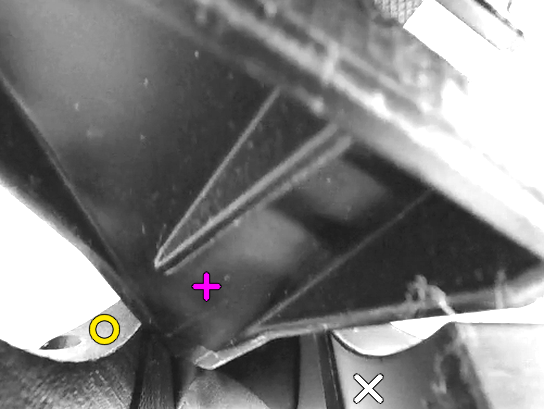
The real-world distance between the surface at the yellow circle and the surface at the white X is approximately 5.2 centimetres.
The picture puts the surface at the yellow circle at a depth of 8.1 centimetres.
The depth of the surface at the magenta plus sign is 7.3 centimetres.
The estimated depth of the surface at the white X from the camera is 5.7 centimetres.
